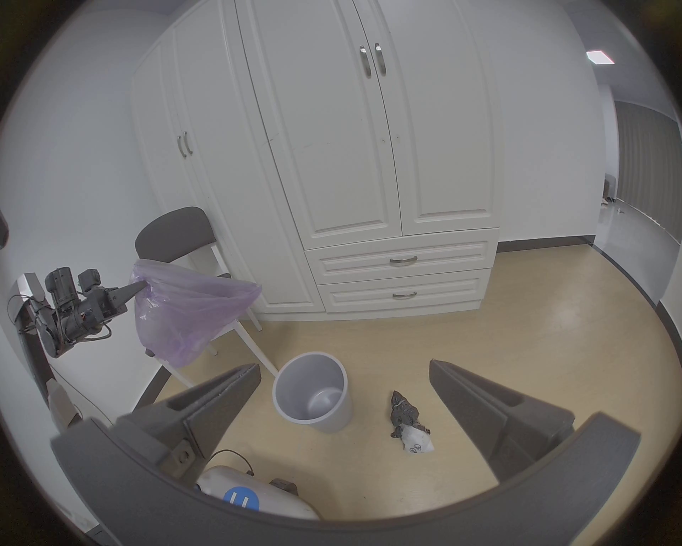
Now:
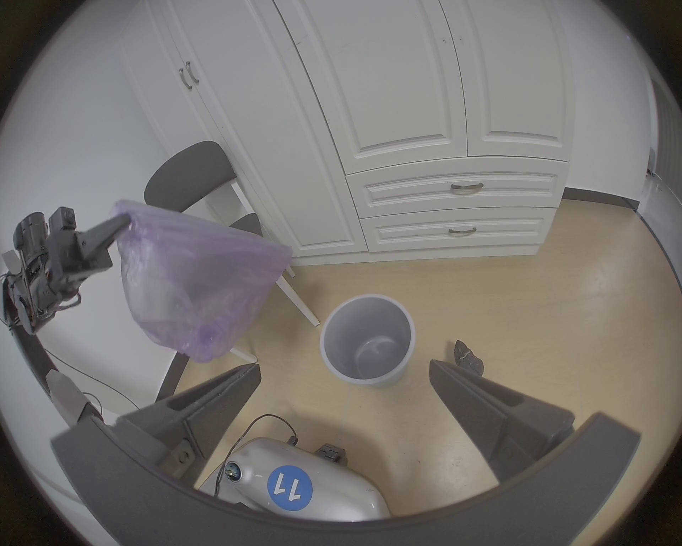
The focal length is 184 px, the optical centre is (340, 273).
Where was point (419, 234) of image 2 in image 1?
[367, 298]
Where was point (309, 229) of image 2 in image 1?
[275, 290]
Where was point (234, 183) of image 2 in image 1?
[214, 246]
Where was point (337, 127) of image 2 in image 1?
[298, 212]
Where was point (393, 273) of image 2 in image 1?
[347, 331]
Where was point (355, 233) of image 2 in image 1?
[314, 296]
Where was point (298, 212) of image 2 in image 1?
[266, 275]
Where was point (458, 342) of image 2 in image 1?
[395, 392]
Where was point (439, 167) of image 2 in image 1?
[379, 246]
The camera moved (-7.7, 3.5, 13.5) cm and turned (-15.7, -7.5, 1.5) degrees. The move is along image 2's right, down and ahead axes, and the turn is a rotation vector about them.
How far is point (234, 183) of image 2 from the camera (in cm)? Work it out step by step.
Same point in image 1: (214, 246)
Lens distortion: too large to triangulate
Depth by eye ≈ 63.9 cm
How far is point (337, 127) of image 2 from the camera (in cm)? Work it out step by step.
Same point in image 1: (298, 212)
Lens distortion: too large to triangulate
Depth by eye ≈ 46.5 cm
